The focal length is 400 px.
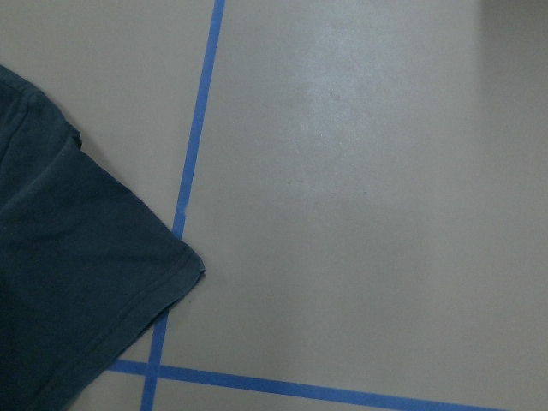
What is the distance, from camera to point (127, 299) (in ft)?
1.066

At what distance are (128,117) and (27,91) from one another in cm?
9.7

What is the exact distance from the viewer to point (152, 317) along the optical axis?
0.320 metres

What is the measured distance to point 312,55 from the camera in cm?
36.7

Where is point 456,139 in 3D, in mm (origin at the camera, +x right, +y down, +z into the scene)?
(159, -56, 347)

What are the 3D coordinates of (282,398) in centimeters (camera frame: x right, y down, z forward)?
(0.6, 15.2, 30.9)

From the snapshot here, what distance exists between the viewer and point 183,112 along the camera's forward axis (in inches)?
14.16

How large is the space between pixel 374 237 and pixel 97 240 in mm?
235

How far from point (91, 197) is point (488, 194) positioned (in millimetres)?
340

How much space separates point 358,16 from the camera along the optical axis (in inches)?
14.72

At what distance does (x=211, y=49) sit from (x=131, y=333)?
262mm

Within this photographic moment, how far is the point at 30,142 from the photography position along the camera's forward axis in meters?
0.356

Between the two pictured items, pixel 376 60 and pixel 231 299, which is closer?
pixel 231 299

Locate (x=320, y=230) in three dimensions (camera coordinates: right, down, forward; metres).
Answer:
(0.038, 0.022, 0.334)

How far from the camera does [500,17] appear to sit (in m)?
0.369

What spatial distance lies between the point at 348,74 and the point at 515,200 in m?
0.181

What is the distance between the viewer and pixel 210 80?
1.198 ft

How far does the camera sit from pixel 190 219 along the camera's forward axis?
1.116ft

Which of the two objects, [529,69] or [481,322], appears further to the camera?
[529,69]

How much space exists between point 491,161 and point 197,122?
26.1 cm

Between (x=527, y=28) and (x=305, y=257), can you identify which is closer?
(x=305, y=257)
